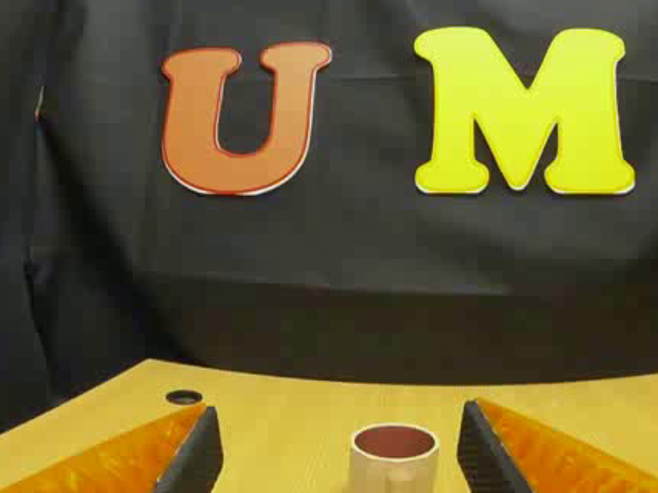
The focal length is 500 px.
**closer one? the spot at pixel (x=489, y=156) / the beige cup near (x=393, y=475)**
beige cup near (x=393, y=475)

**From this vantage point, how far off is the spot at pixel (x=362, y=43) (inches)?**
28.1

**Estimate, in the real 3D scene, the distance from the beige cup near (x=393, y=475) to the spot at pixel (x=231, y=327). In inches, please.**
18.5

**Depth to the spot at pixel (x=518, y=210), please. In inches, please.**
25.7

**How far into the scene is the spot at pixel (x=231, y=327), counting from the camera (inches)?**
29.2

